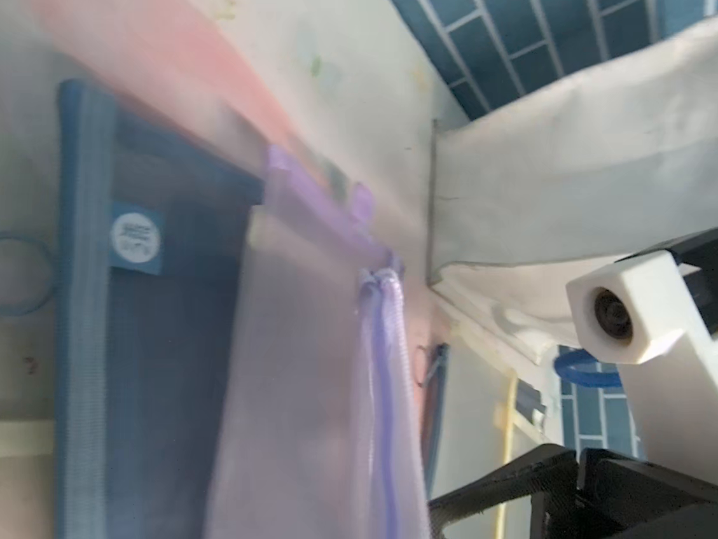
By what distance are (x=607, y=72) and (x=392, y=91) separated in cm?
15.8

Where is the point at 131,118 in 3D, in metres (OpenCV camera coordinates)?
(-0.089, -0.054, 0.176)

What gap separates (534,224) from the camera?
1.101 feet

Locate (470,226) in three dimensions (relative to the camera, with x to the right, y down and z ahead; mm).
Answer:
(93, -31, 361)

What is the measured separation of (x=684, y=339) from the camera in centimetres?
11.6

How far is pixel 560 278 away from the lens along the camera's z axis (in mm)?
327

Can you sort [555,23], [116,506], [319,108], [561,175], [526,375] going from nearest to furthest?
1. [116,506]
2. [319,108]
3. [561,175]
4. [555,23]
5. [526,375]

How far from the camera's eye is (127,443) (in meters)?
0.139

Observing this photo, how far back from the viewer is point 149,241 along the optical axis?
159 mm

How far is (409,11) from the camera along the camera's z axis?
0.424 metres

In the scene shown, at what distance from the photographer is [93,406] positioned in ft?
0.418

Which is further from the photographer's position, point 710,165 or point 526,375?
point 526,375

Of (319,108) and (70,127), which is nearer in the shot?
(70,127)

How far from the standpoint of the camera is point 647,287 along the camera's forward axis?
0.386 feet

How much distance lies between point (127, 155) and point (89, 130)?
2.6 centimetres

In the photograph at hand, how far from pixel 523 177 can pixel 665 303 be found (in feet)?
0.845

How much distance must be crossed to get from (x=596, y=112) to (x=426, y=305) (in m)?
0.186

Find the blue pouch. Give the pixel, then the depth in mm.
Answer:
(157, 438), 150 mm
